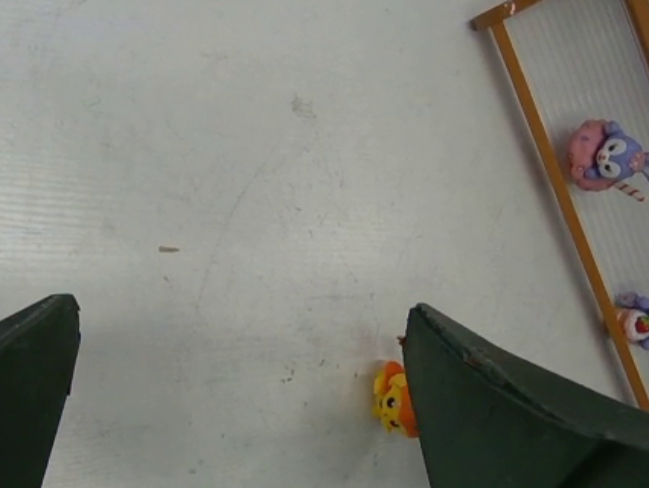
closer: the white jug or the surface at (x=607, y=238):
not visible
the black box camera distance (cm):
no black box visible
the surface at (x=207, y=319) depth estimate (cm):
36
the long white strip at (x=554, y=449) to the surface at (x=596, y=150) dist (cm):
not visible
